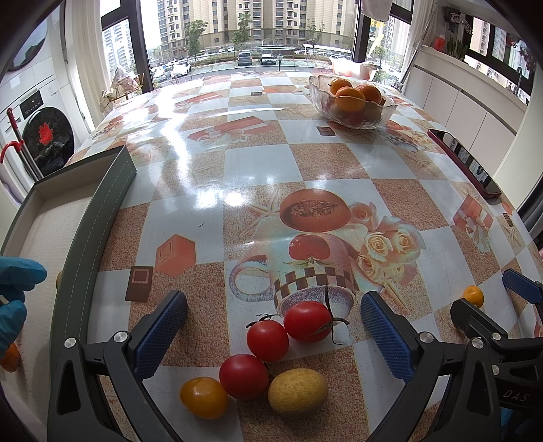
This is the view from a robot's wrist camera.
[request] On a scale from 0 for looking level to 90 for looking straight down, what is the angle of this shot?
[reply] 52 degrees.
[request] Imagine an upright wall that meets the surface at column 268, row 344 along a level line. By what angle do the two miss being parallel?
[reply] 76 degrees.
